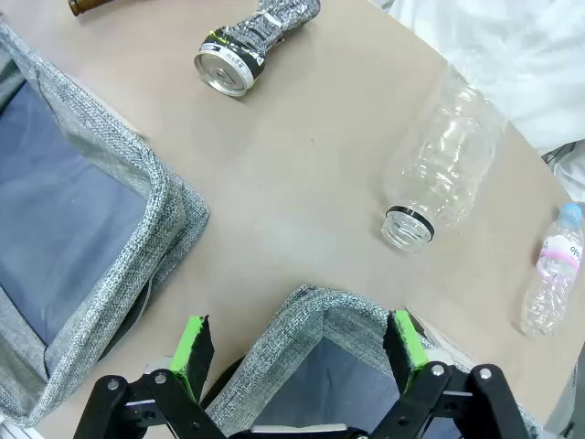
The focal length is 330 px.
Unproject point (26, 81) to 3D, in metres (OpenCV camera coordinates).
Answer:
(-0.285, -0.154, 0.244)

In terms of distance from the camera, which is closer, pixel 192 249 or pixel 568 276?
pixel 192 249

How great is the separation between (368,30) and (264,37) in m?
0.141

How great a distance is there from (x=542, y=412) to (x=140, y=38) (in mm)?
650

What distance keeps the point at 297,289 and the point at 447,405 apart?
183 millimetres

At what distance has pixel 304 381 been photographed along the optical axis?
24.9 centimetres

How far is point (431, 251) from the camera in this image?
0.950 feet

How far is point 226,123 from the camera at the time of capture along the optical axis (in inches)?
10.94

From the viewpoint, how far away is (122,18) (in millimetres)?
279

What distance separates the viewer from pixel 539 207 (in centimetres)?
32.4

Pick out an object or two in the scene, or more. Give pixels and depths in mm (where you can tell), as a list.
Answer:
- clear plastic bottle (440, 169)
- black crushed can (252, 45): 246 mm

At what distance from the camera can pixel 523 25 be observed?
0.237 metres

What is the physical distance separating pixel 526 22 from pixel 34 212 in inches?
20.33

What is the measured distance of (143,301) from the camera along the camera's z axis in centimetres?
21.1

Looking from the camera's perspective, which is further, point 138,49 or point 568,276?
point 568,276

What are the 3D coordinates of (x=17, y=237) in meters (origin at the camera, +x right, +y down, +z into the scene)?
(-0.252, 0.011, 0.227)

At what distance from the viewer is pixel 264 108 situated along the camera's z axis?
0.285 meters

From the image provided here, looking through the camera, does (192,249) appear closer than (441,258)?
Yes
